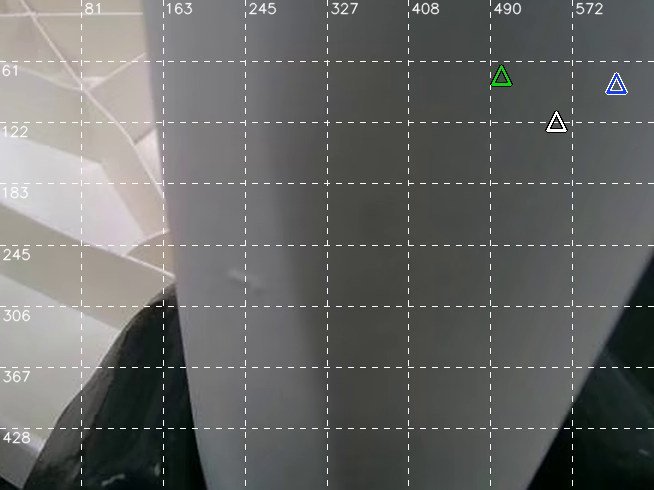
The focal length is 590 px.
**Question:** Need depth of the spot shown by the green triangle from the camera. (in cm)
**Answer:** Approx. 4.8cm.

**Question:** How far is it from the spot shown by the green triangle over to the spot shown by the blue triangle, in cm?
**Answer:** Approx. 1.0cm.

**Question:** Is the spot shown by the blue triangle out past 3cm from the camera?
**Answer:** Yes.

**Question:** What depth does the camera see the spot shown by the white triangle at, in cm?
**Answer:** Approx. 5.1cm.

